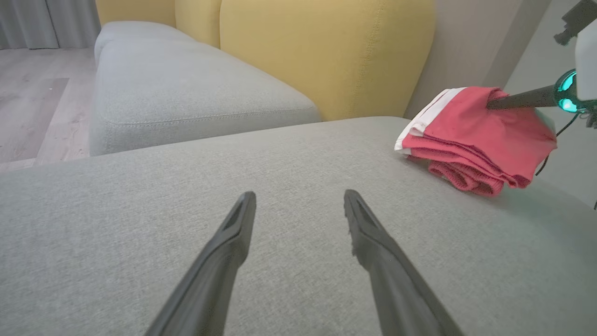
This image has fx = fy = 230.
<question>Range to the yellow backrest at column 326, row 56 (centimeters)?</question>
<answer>68 centimeters</answer>
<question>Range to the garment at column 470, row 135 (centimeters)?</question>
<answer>30 centimeters</answer>
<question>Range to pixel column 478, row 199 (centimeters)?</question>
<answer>29 centimeters</answer>
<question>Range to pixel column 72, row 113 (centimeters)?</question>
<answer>114 centimeters</answer>
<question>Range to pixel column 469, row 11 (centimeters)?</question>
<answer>62 centimeters</answer>
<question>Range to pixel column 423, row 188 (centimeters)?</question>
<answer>29 centimeters</answer>
